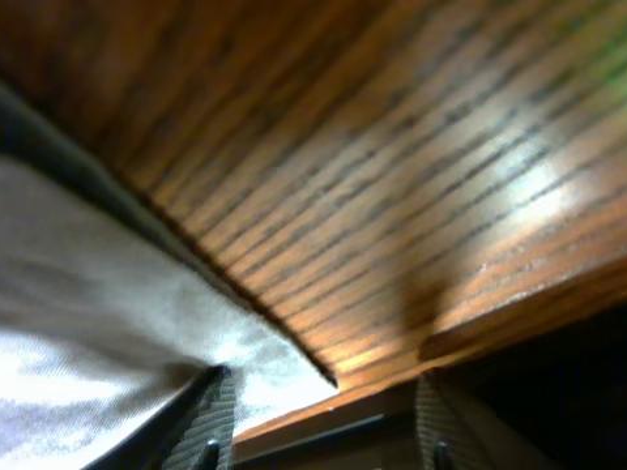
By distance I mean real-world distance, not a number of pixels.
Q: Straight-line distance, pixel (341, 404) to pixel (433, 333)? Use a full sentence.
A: Going straight from pixel (341, 404) to pixel (433, 333) covers 47 millimeters.
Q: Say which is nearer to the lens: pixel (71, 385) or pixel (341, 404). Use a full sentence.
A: Between pixel (71, 385) and pixel (341, 404), the one more in the foreground is pixel (71, 385).
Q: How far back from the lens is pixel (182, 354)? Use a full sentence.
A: In this image, the depth of pixel (182, 354) is roughly 83 millimeters.
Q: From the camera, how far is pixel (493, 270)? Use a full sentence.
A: Seen from the camera, pixel (493, 270) lies at a depth of 69 millimeters.
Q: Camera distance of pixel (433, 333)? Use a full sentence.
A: Pixel (433, 333) is at a depth of 89 millimeters.
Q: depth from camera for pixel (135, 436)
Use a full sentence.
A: Pixel (135, 436) appears at a camera distance of 62 millimeters.
